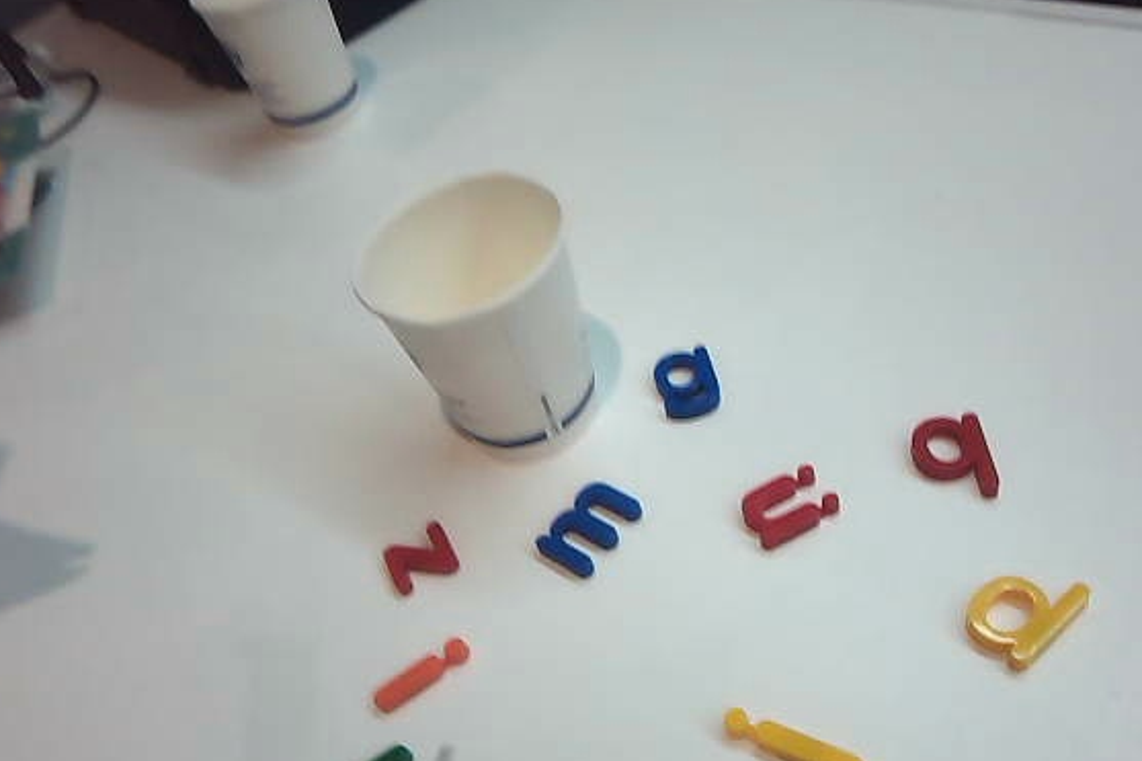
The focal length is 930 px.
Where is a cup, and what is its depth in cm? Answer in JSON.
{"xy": [478, 314], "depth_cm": 27.7}
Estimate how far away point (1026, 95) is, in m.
0.422
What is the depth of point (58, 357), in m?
0.459
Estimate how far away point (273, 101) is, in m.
0.526
